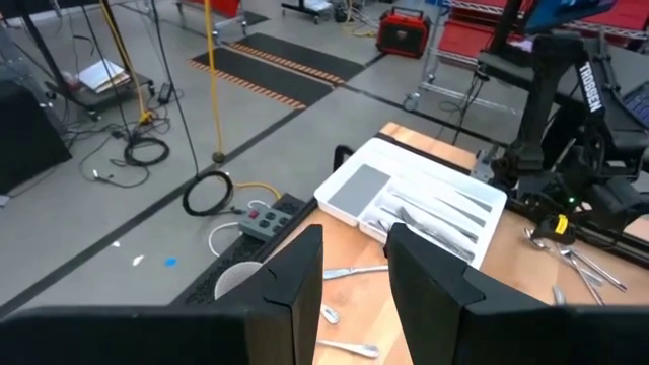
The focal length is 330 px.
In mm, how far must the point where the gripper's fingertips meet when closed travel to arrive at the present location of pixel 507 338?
63

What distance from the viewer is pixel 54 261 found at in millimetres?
1612

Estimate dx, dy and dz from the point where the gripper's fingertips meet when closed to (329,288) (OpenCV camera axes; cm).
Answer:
(-0.6, 18.7, 54.8)

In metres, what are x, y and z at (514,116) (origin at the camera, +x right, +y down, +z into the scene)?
(1.637, -0.607, 2.848)

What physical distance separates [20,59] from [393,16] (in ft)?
10.593

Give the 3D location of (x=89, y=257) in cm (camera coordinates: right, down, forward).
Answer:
(-119.5, 36.0, 163.6)

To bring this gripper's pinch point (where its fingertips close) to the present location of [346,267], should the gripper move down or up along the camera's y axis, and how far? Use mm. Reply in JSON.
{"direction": "down", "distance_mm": 153}

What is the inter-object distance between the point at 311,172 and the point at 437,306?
2107 mm

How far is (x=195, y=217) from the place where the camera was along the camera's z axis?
1.852 m

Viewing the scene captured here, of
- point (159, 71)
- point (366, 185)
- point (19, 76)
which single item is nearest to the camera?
point (366, 185)

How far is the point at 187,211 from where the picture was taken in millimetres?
1722

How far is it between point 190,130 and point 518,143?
2.273 m

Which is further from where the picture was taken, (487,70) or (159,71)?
(159,71)

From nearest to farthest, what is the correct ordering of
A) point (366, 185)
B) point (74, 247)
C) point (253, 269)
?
point (253, 269) < point (366, 185) < point (74, 247)

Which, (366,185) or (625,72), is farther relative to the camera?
(625,72)

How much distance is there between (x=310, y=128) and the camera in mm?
2544

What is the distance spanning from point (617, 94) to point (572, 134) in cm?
60.2

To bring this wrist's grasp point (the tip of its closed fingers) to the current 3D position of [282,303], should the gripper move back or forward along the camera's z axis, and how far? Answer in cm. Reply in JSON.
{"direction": "back", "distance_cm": 5.1}

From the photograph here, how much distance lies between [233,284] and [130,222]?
1.540 m

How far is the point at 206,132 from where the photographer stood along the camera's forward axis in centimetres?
244.3

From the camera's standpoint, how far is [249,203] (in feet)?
6.431

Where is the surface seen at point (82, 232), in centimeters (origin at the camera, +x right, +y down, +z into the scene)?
(-130.9, 25.2, 174.1)

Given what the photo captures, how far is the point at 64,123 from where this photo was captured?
239.6cm

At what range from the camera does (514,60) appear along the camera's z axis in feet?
3.801

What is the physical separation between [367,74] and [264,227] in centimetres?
259.9

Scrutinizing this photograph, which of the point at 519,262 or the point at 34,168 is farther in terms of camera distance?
the point at 34,168

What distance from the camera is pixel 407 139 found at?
1043mm
